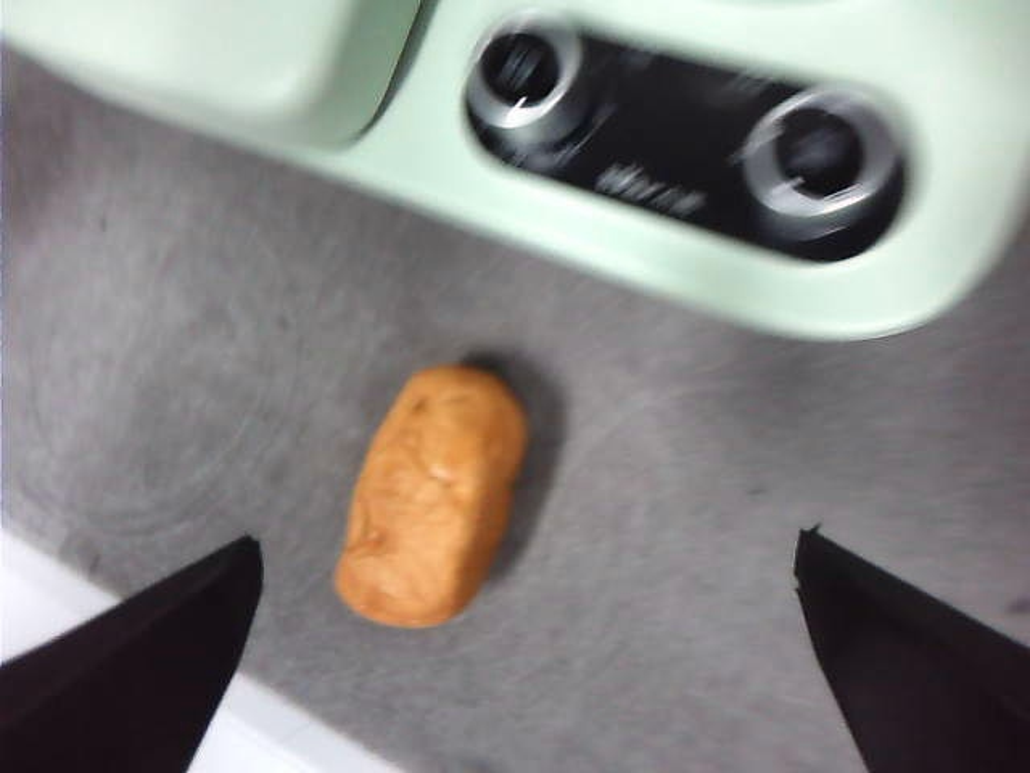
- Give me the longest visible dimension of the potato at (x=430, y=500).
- approximately 9.0 centimetres
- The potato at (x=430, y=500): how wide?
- approximately 5.3 centimetres
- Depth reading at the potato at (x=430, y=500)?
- approximately 23.7 centimetres
